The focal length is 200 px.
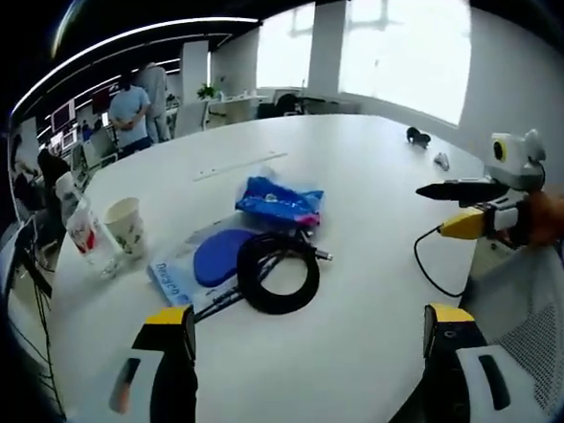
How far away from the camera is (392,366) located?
14.2 cm

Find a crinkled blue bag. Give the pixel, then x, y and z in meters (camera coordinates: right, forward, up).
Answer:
[282, 200], at (0.000, 0.337, 0.018)

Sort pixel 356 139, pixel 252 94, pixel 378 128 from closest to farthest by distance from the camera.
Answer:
pixel 356 139 < pixel 378 128 < pixel 252 94

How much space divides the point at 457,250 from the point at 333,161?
417 millimetres

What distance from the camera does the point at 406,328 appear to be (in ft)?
0.576

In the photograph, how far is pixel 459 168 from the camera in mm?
660

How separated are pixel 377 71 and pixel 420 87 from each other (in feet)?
2.100

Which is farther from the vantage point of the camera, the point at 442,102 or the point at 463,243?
the point at 442,102

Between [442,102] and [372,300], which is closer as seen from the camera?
[372,300]

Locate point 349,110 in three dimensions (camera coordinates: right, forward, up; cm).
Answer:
(85.9, 236.2, 136.6)

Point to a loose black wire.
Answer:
(422,269)

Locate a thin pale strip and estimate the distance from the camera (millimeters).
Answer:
[232, 166], 542 millimeters

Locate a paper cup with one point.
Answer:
(125,227)

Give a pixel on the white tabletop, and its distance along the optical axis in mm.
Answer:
(379, 208), 380 mm

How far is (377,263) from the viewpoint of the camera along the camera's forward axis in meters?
0.263

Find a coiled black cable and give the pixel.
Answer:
(279, 273)

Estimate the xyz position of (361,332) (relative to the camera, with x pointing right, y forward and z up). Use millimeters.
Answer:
(86, 182, -134)

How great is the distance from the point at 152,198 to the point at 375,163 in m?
0.649

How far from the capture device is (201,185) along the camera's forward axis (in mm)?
462

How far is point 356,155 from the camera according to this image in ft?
2.074

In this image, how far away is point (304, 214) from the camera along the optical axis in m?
0.303

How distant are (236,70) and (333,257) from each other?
5807 mm

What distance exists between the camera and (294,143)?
0.724 m
